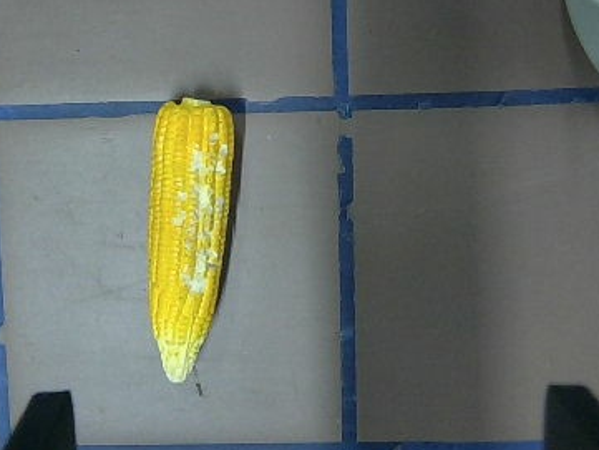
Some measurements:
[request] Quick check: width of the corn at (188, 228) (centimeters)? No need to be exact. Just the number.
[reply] 5
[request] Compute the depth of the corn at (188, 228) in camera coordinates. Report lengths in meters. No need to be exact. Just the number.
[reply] 0.47
